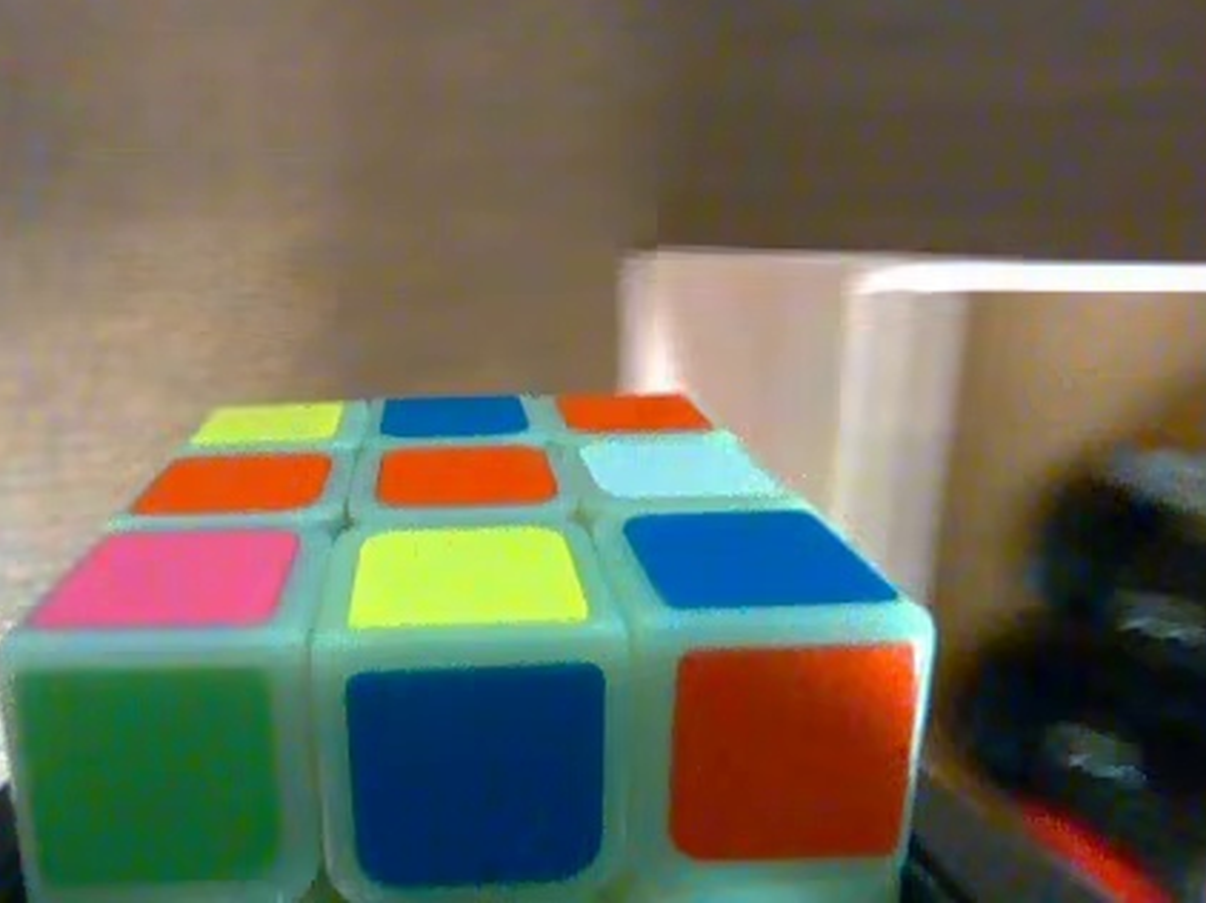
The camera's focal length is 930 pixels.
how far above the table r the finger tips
The tips are 10.6 cm up.
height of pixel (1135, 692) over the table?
Its height is 2.8 cm.
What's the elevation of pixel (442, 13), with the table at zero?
Its height is 0.0 cm.
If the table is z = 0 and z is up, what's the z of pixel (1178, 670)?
It's 3.4 cm up.
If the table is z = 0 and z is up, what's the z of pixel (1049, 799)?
Its height is 2.2 cm.
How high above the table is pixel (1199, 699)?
Its height is 3.9 cm.
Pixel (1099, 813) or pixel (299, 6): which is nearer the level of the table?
Pixel (299, 6) is lower.
